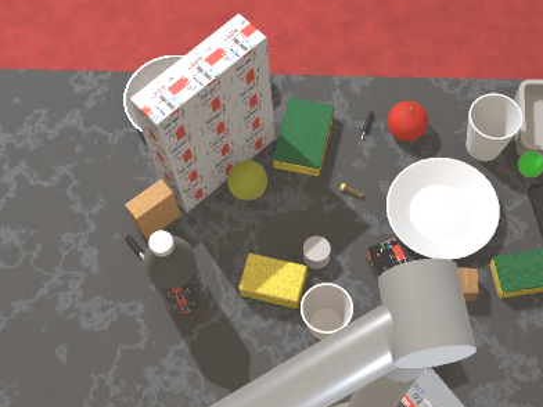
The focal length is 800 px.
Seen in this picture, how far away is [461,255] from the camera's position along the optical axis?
3.846 feet

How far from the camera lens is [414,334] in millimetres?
511

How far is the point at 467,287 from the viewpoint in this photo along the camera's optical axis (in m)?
1.14

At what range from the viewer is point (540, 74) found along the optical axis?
2060 millimetres

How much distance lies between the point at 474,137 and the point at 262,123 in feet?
1.04

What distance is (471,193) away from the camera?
123.0 cm

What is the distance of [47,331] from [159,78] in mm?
419

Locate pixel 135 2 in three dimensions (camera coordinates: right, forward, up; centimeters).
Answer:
(-37.0, 221.3, 54.5)

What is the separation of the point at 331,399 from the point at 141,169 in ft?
2.63

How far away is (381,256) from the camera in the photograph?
1160 mm

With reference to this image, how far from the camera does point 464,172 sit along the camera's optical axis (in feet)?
4.05

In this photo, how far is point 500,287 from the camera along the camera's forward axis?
114.9 cm

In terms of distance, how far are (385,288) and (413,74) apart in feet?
5.29

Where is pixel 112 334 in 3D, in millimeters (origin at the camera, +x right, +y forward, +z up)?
(-232, 1170, -191)
